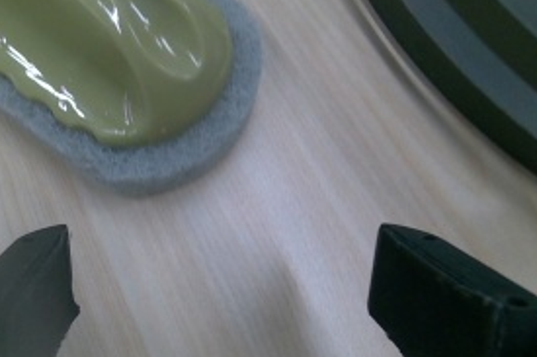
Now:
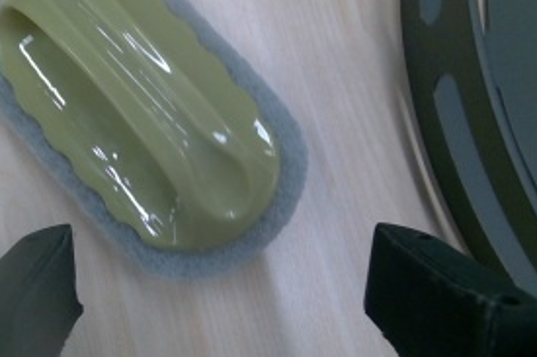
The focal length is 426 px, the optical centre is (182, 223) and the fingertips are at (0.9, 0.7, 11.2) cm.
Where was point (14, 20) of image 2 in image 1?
out of view
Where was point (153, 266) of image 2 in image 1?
[116, 169]
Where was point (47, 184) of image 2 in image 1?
out of view
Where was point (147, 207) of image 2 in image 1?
[99, 103]
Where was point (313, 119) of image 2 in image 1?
[258, 10]
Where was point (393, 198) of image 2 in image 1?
[363, 75]
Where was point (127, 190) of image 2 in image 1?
[75, 89]
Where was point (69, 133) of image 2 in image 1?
[3, 48]
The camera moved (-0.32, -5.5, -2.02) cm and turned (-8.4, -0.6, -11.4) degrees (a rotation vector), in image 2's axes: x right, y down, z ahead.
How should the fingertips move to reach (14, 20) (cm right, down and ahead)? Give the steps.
In image 1: out of view, so can't triangulate
Depth ≈ 14.1 cm
Right of the camera = (x − centre x) × depth ÷ focal length = (14 − 182) × 14.1 ÷ 426 = -5.6 cm
Down from the camera = (y − centre y) × depth ÷ focal length = (20 − 223) × 14.1 ÷ 426 = -6.7 cm
From the fingertips = (right, down, depth) − fingertips = (-5.6, -6.7, 14.1) − (0.9, 0.7, 11.2) = (-6.5, -7.4, 2.9) cm
If I closed now, would that point be between the fingertips? no
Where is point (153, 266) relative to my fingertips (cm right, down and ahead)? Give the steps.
In image 1: (116, 169)
Lens distortion: small
Corrected for the turn = (116, 169) rotated by (8.4, 0.6, 11.4) degrees = (137, 92)
Shift in y = 92 − 266 = -174 px
Pixels from centre = 92 − 223 = -131 px
Depth = (focal length × move down − pixels from centre × move ahead) ÷ shift = (426 × (-5.5) − (-131) × (-2.02)) ÷ (-174) = (-2343 − 264.62) ÷ (-174) = -2607.62 ÷ (-174) = 15.0 cm
Right of the camera = (x − centre x) × depth ÷ focal length = (153 − 182) × 15.0 ÷ 426 = -1.0 cm
Down from the camera = (y − centre y) × depth ÷ focal length = (266 − 223) × 15.0 ÷ 426 = 1.5 cm
From the fingertips = (right, down, depth) − fingertips = (-1.0, 1.5, 15.0) − (0.9, 0.7, 11.2) = (-1.9, 0.8, 3.8) cm
If I closed now, would that point be between the fingertips? no
